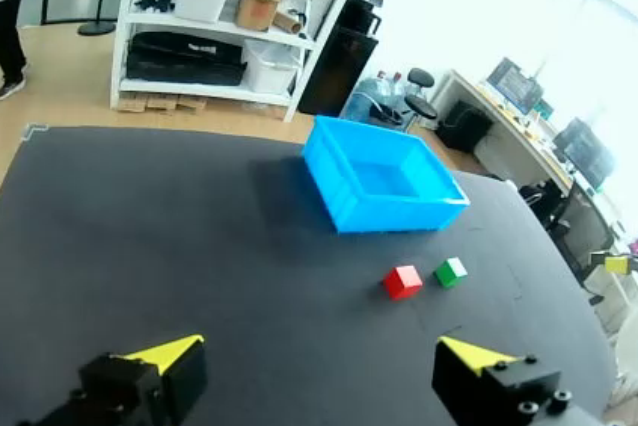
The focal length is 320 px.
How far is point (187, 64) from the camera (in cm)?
149.1
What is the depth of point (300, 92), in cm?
185.9
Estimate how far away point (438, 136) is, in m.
2.911
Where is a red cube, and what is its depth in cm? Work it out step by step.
Location: (403, 284)
Endpoints: (385, 290), (419, 273)
Size in the image = sqrt((419 - 385)**2 + (290 - 273)**2) = 38 px
Actual size ~ 4.6 cm
Distance = focal length * actual size / size in the image = 320 * 4.6 / 38 = 38.7 cm
